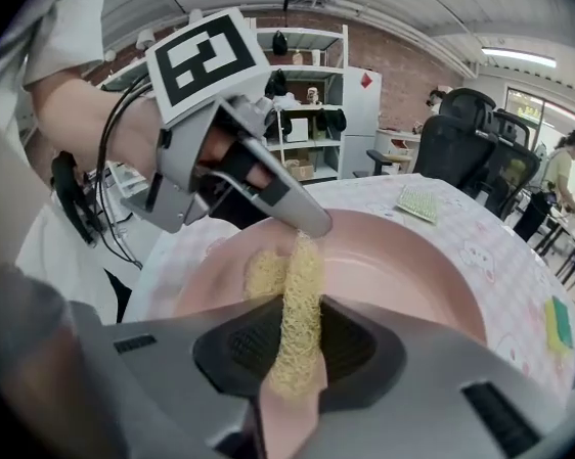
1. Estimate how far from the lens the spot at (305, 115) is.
Approx. 1.53 m.
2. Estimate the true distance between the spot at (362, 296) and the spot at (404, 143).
Approx. 2.76 m.
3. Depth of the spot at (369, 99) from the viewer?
Approx. 1.31 m.
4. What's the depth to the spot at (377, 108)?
Approx. 1.39 m.
